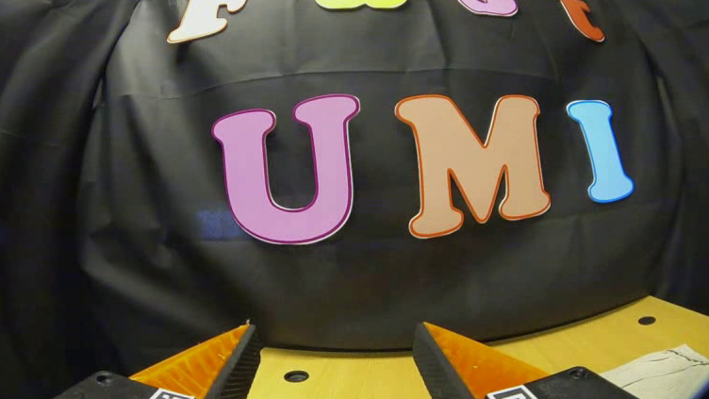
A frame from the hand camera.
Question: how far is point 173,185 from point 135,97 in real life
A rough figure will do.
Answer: ~29 centimeters

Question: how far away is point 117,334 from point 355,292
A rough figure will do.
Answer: ~67 centimeters

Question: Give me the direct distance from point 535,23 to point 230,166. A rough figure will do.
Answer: ~90 centimeters

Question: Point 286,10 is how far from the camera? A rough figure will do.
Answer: ~57 centimeters

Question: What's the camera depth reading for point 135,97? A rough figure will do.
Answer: ~56 centimeters

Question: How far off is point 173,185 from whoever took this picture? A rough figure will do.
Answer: ~56 centimeters

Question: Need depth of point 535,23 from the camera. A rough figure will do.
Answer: ~59 centimeters

